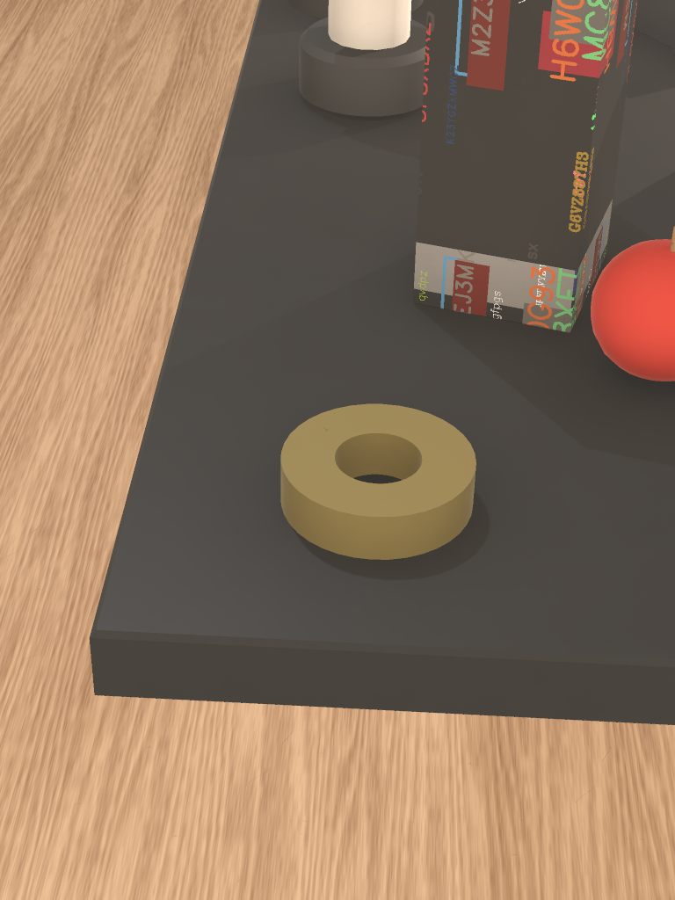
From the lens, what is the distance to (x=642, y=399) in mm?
682

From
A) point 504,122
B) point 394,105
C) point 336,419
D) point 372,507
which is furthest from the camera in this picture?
point 394,105

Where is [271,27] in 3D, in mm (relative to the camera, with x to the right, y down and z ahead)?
(-40, -255, 1010)

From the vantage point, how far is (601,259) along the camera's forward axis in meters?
0.769

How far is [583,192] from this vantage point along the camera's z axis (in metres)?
0.685

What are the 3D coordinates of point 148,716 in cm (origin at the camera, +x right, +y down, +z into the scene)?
(-17.7, 25.1, 157.7)

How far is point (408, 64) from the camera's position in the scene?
0.886m

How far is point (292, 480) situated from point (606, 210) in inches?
9.32

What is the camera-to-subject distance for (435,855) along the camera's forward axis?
56.86 inches

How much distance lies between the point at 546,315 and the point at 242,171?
0.204 metres

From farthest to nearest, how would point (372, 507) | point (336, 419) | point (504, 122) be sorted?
point (504, 122)
point (336, 419)
point (372, 507)

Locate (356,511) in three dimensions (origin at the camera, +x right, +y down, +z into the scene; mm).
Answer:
(7, 21, 585)

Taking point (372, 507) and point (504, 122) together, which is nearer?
point (372, 507)

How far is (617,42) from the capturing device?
0.682 meters

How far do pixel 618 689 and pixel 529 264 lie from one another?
0.720ft

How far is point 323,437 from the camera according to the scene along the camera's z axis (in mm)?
622

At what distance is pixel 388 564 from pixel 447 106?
205mm

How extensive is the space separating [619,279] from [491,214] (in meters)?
0.067

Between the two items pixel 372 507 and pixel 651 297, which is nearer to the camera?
pixel 372 507

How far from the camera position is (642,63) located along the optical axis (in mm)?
974

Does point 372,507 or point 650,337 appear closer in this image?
point 372,507

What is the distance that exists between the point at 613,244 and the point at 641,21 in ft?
0.911

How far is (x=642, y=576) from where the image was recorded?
589 mm
